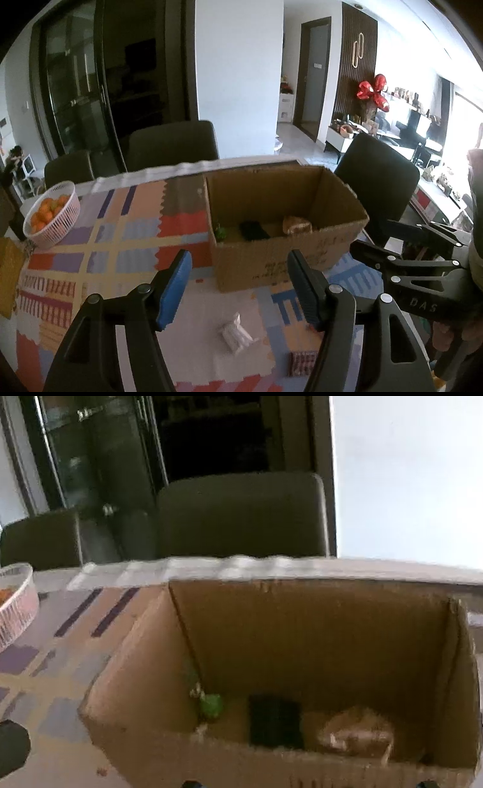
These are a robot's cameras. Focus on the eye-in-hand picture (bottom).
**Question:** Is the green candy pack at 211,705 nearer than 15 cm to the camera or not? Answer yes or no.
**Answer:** No.

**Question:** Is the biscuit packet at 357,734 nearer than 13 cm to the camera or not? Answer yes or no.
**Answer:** No.

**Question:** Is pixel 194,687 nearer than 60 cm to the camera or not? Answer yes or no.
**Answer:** Yes.

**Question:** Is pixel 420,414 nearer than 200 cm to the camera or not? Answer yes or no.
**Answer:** Yes.

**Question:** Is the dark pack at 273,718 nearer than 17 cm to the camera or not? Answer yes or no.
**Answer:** No.

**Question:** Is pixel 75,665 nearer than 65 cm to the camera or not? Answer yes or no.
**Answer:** Yes.

